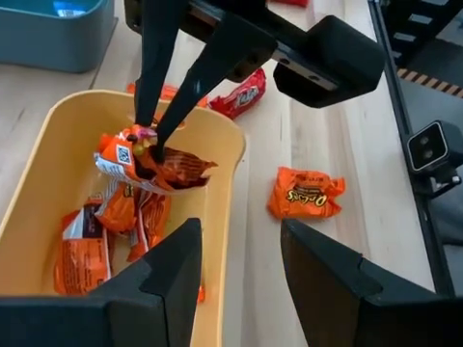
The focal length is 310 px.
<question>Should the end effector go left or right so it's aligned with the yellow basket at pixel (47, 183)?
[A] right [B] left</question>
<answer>B</answer>
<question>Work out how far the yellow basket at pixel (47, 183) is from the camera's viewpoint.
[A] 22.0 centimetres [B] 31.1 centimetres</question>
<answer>A</answer>
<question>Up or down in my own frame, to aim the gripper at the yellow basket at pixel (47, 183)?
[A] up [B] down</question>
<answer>B</answer>
